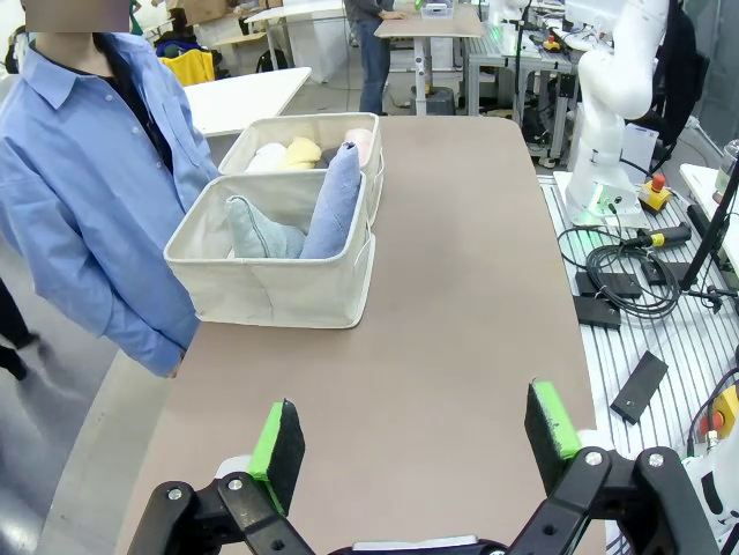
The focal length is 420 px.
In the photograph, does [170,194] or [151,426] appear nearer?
[170,194]

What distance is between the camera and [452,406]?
515mm

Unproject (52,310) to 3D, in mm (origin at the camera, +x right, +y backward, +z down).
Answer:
(-1879, -1989, 167)

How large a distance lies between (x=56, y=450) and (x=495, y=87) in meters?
3.53

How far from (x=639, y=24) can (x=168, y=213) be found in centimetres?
102.2

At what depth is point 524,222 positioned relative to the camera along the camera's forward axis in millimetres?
747

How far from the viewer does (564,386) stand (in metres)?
0.51

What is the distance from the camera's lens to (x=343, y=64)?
4.18 m

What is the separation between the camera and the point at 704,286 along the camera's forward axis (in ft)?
2.50

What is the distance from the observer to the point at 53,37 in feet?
1.41

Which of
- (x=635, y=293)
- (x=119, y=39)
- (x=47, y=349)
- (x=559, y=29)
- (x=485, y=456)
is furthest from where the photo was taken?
(x=559, y=29)

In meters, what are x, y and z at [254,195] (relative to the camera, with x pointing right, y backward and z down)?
(-0.203, -0.720, -0.154)

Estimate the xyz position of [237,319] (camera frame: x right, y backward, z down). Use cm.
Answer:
(-20.5, -63.5, 5.9)

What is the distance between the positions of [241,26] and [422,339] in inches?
188.65

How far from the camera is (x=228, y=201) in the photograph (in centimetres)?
68.7

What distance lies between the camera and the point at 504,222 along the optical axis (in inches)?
29.67

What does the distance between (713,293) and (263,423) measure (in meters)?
0.92

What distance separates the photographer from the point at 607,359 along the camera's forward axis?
687 millimetres

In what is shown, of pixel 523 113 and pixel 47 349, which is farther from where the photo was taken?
pixel 523 113

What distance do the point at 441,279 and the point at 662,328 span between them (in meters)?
0.49

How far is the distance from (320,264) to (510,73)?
2.82 meters

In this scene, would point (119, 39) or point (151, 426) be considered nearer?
point (119, 39)

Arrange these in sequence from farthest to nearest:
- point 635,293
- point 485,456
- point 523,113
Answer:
1. point 523,113
2. point 635,293
3. point 485,456
